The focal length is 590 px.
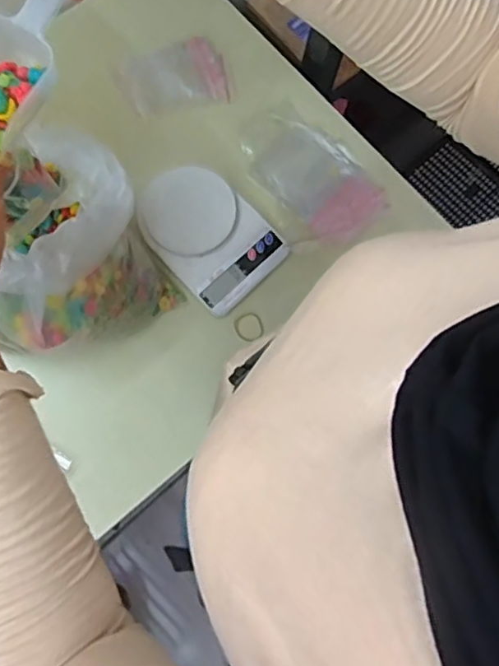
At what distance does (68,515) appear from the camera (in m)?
0.351

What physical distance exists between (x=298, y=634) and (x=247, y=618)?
0.033 m

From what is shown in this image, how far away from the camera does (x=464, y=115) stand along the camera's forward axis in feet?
1.309

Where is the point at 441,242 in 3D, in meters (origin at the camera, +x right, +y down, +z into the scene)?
(0.100, -0.049, 0.313)

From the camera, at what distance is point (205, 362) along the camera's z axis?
72.3cm

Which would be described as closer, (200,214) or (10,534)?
(10,534)

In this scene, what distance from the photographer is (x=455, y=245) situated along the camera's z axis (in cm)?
30.4

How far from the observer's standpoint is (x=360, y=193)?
74.7 centimetres

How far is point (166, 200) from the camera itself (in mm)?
719

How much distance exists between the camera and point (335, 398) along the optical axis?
29.1 cm

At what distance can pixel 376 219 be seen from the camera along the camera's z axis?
2.423 feet

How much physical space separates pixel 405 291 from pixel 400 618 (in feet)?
0.479

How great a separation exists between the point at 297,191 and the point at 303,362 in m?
0.473

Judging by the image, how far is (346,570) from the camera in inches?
9.42

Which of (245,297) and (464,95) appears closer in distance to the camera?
(464,95)

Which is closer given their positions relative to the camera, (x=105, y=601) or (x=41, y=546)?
(x=41, y=546)

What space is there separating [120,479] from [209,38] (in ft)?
1.941

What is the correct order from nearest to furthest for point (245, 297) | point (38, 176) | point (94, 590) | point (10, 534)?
point (10, 534) → point (94, 590) → point (38, 176) → point (245, 297)

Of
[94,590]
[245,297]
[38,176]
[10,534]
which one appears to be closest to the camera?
[10,534]

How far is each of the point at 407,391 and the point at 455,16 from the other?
9.70 inches

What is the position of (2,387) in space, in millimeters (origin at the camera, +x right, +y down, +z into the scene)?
(-133, 27, 318)

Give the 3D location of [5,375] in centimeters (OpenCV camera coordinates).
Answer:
(-13.3, 2.1, 32.1)

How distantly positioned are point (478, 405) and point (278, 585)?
11.0cm
